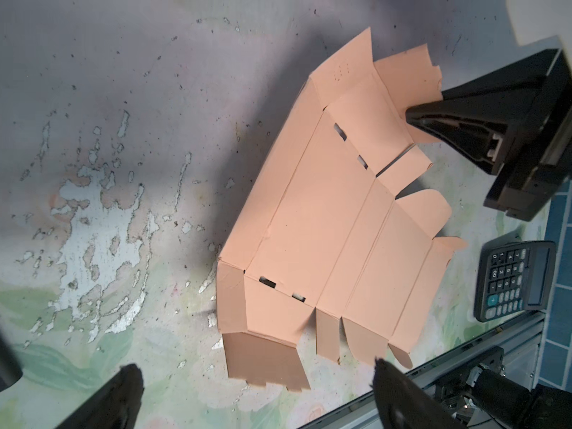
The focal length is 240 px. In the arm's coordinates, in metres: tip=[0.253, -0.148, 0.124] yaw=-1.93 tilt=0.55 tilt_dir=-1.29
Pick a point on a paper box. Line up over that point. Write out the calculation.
Paper box: pixel (335, 247)
Where the gripper would land: (195, 276)
Offset right in the image ~ 0.140 m
Offset up in the image ~ 0.010 m
Image right, in the arm's axes = (cos(yaw), sin(yaw)) = (cos(-1.93), sin(-1.93)) = (-0.352, -0.936)
Image up, in the arm's axes = (-sin(yaw), cos(yaw)) = (0.936, -0.352)
Move = offset right * image right + offset up * image up = 0.140 * (-0.352, -0.936) + 0.010 * (0.936, -0.352) = (-0.040, -0.135) m
New position = tip + move = (0.253, -0.148) + (-0.040, -0.135) = (0.213, -0.283) m
Length of the move = sqrt((-0.040)**2 + (-0.135)**2) = 0.141 m
Already lined up (within 0.02 m)? 0.141 >= 0.02, so no
